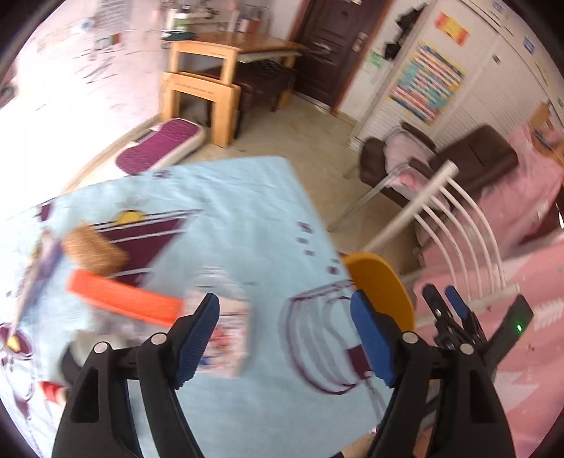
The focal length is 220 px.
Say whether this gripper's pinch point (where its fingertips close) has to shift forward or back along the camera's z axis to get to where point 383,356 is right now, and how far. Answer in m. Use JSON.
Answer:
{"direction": "back", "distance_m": 0.061}

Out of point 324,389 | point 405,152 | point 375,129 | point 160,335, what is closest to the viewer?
point 160,335

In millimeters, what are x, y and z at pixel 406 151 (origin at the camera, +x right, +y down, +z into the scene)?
(732, -528, 1054)

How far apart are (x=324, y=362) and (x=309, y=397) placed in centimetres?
4.0

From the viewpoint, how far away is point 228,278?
20.6 centimetres

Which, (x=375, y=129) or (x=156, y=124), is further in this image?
(x=375, y=129)

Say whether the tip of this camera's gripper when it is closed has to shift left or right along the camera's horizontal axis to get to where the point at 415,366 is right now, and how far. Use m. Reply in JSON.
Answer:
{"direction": "right", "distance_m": 0.046}

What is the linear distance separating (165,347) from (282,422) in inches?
6.09

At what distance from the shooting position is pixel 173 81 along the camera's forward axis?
107.1 centimetres

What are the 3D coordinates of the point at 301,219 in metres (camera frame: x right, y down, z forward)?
(0.023, -0.026, 0.269)

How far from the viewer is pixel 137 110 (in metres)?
1.073

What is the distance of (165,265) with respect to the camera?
0.629ft

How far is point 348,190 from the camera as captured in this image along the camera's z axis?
152.7cm

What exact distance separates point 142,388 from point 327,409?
0.188 meters

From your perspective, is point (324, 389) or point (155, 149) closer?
point (324, 389)

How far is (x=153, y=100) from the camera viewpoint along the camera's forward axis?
1.144m

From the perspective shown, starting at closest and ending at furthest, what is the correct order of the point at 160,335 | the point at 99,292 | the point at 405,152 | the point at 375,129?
the point at 160,335
the point at 99,292
the point at 405,152
the point at 375,129

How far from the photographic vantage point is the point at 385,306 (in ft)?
1.459

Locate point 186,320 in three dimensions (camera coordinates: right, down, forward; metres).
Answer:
(-0.043, 0.035, 0.084)

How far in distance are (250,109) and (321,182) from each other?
723 millimetres

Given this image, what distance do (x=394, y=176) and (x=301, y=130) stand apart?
120.7cm

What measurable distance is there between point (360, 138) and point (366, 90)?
27.19 inches

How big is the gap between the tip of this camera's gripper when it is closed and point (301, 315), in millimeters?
89

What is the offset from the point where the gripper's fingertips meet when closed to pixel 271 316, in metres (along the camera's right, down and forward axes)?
(-0.011, 0.038, 0.069)

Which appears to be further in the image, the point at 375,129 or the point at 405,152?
the point at 375,129

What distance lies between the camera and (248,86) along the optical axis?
3.568 ft

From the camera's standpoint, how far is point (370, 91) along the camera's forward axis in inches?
71.77
